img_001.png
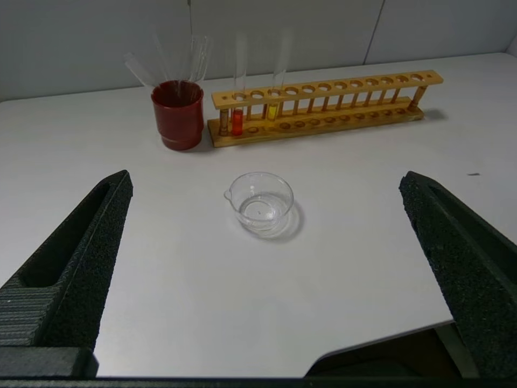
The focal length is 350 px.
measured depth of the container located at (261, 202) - 512 millimetres.
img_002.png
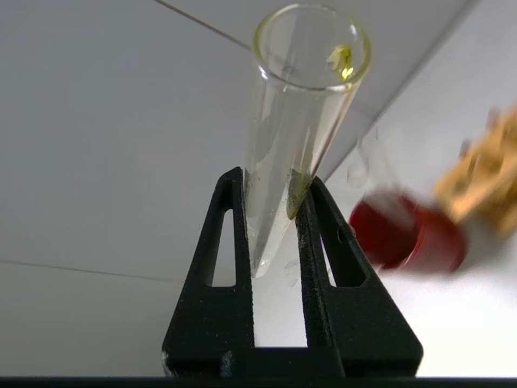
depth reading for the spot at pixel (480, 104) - 374 millimetres.
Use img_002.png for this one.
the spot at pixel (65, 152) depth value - 401 millimetres.
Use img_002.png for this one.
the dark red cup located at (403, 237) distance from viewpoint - 371 millimetres.
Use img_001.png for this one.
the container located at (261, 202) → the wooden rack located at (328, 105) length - 261 millimetres.
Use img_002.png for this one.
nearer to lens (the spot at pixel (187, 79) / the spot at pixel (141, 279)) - The spot at pixel (187, 79).
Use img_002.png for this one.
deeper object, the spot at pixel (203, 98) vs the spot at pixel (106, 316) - The spot at pixel (106, 316).
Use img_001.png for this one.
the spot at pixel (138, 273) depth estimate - 423 millimetres.
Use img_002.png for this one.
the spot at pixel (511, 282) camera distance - 318 millimetres.
